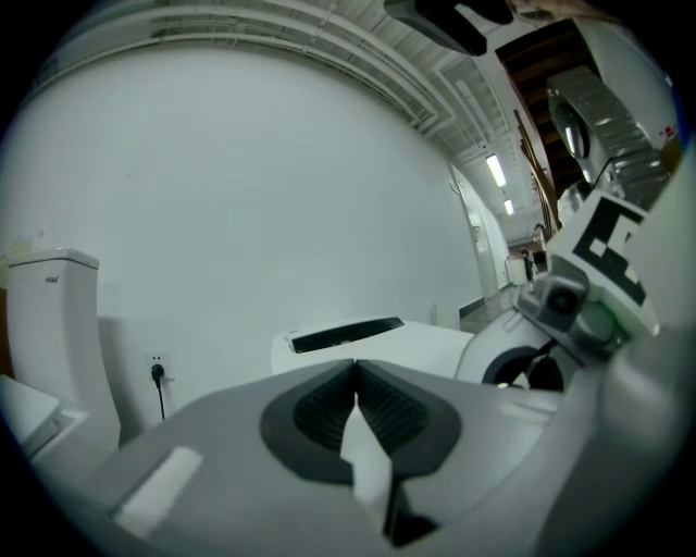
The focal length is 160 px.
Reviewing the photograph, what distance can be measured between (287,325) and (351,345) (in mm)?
285

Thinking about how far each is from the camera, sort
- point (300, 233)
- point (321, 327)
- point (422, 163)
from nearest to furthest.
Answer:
point (321, 327) → point (300, 233) → point (422, 163)

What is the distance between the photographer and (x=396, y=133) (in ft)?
4.139

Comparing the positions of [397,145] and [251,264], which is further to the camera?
[397,145]

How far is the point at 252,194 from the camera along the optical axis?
0.502 metres

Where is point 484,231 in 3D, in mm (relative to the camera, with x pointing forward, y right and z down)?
(2277, 2220, -806)

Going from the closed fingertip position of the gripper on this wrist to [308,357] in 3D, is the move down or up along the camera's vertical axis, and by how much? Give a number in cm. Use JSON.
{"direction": "down", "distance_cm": 8.2}

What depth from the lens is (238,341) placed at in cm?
41.3

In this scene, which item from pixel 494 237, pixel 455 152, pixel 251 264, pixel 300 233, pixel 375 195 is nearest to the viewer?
pixel 251 264

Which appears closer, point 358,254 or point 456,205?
point 358,254

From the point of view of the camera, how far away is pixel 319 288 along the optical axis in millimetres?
593

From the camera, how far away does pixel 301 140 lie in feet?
2.150

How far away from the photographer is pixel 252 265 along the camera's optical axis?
0.477 metres

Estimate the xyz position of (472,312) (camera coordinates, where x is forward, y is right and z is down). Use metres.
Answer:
(1.369, 1.158, 0.329)

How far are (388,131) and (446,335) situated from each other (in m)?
1.715

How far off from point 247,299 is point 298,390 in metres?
0.491

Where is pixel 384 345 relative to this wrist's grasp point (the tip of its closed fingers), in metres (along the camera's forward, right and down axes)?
(0.206, 0.056, 0.082)

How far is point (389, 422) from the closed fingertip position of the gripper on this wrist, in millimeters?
49

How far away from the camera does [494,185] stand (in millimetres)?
2821

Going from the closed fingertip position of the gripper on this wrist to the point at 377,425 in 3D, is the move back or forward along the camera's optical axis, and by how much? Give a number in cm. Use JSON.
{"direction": "back", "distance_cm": 3.4}

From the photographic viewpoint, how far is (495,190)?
2.976 m

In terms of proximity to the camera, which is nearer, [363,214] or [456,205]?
[363,214]

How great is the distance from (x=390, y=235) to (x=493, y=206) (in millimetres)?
4837

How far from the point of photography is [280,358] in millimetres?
251

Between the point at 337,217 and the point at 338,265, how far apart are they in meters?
0.225

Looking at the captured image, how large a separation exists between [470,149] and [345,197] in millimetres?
2993

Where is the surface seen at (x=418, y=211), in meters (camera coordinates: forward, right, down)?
(1.106, 0.478, -0.493)
